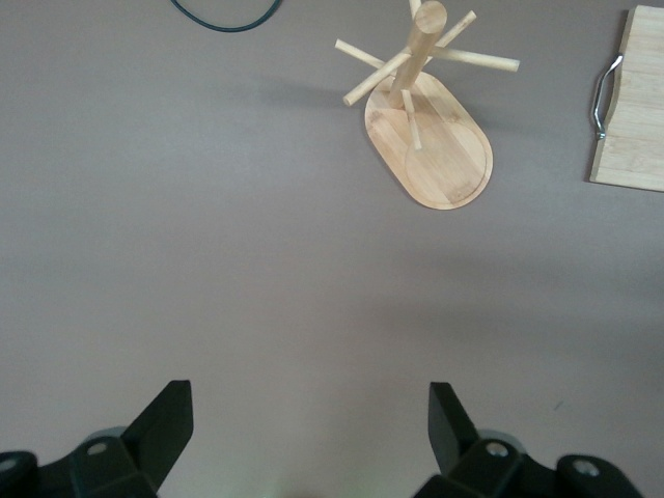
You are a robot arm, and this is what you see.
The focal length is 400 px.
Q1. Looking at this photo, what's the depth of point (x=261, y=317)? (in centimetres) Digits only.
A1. 65.0

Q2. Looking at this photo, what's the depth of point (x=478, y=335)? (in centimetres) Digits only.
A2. 63.8

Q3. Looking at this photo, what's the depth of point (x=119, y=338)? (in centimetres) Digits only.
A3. 66.5

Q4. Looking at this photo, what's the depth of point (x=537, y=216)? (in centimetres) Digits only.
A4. 60.8

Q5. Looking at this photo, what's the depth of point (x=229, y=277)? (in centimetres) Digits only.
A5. 64.2

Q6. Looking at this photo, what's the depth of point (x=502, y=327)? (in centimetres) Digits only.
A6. 63.4

